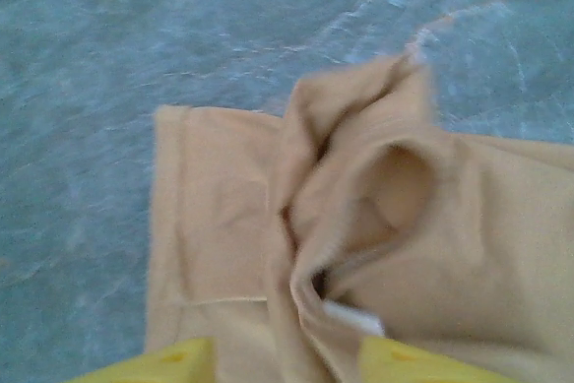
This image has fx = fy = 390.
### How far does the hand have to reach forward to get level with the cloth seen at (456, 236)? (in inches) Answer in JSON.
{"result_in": 3.3}

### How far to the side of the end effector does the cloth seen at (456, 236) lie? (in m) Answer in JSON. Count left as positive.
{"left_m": -0.077}

